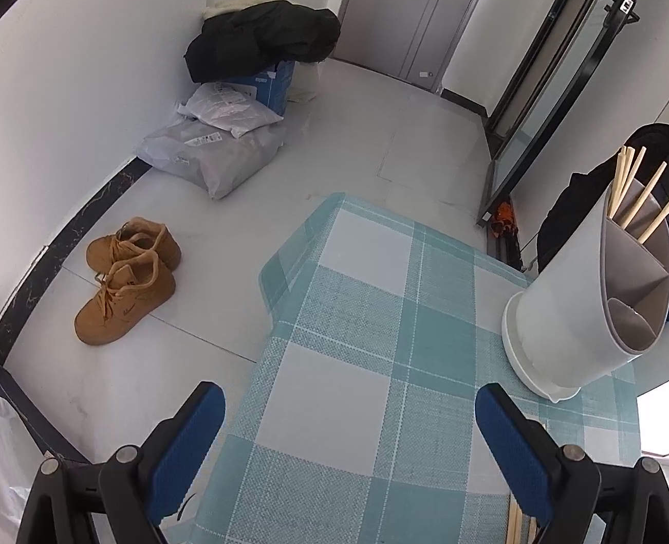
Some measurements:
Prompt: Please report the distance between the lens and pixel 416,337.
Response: 23.0 cm

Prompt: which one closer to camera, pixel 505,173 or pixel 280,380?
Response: pixel 280,380

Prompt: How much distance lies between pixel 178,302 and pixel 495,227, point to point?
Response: 99.5 cm

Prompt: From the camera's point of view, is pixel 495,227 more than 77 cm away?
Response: yes

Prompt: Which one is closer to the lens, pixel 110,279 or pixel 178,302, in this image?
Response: pixel 110,279

